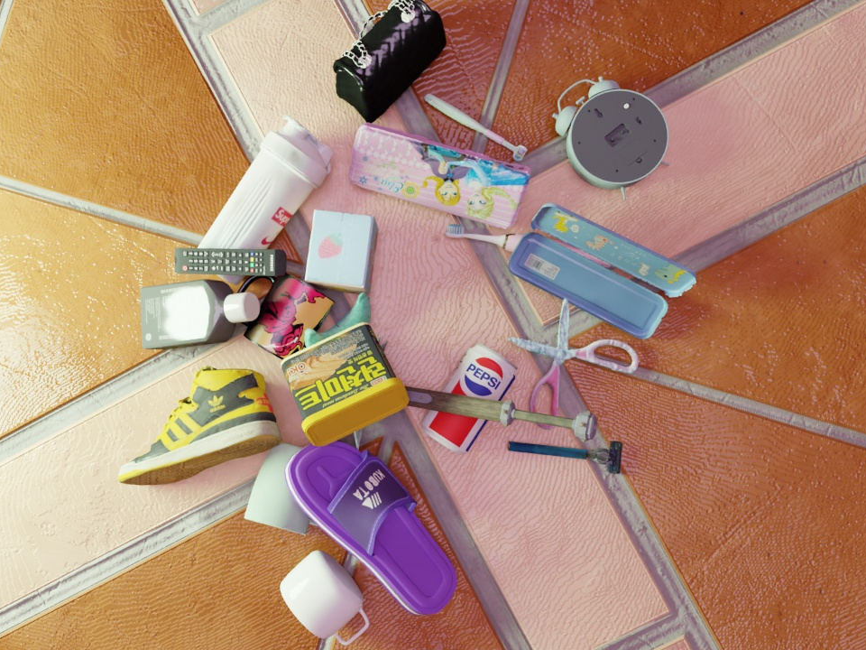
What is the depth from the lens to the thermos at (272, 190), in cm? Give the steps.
Edge pixels: (291, 118), (205, 248)
Physical span across the line of sight ~ 20.6 cm
Span in the image = sqrt((291 - 205)**2 + (248 - 118)**2) = 156 px
Focal length ~ 830 px
Depth = focal length * physical span / span in the image = 830 * 20.6 / 156 = 109.6 cm
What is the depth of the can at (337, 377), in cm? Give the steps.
Edge pixels: (302, 429), (402, 381)
Physical span across the line of sight ~ 13.7 cm
Span in the image = sqrt((402 - 302)**2 + (429 - 381)**2) = 111 px
Depth = focal length * physical span / span in the image = 830 * 13.7 / 111 = 102.4 cm
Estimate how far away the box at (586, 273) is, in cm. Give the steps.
Edge pixels: (519, 239), (665, 312)
Physical span across the line of sight ~ 20.6 cm
Span in the image = sqrt((665 - 519)**2 + (312 - 239)**2) = 163 px
Depth = focal length * physical span / span in the image = 830 * 20.6 / 163 = 104.9 cm
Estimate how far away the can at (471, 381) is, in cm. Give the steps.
Edge pixels: (499, 354), (440, 444)
Physical span across the line of sight ~ 13.7 cm
Span in the image = sqrt((499 - 440)**2 + (444 - 354)**2) = 108 px
Depth = focal length * physical span / span in the image = 830 * 13.7 / 108 = 105.3 cm
